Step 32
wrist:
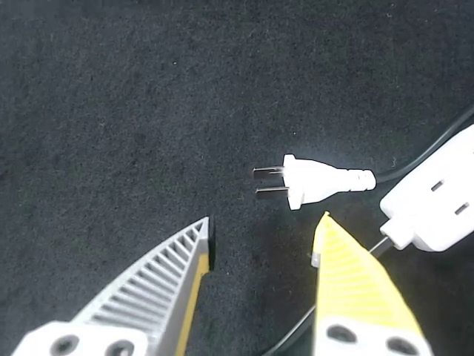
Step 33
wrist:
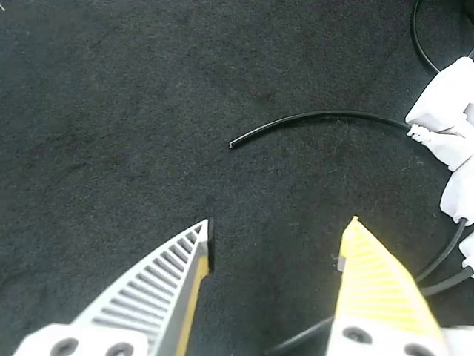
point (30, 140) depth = 8.0 inches.
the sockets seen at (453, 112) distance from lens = 8.4 inches.
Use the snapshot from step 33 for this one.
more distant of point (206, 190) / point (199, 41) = Point (199, 41).
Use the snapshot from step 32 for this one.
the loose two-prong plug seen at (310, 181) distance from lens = 5.7 inches.
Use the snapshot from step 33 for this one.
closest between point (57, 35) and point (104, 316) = Point (104, 316).
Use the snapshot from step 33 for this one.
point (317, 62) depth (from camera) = 10.1 inches.
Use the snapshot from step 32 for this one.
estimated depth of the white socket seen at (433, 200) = 5.1 inches.
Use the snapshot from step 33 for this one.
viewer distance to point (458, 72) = 8.8 inches.
